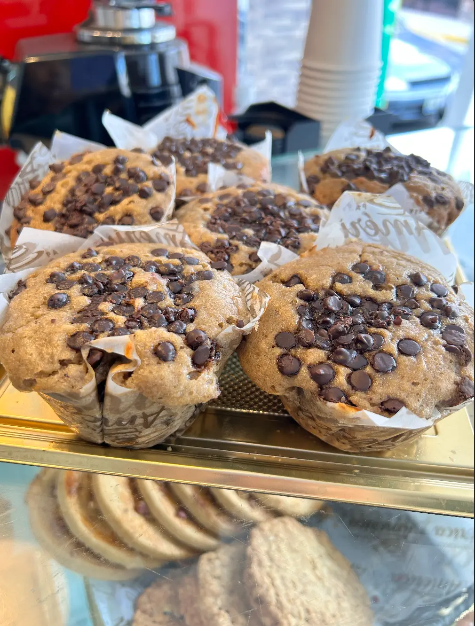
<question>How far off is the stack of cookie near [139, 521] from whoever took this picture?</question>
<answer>around 11.2 inches</answer>
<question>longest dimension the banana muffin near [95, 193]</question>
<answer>around 3.4 inches</answer>
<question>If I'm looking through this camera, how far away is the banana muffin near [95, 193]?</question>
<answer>around 13.9 inches</answer>
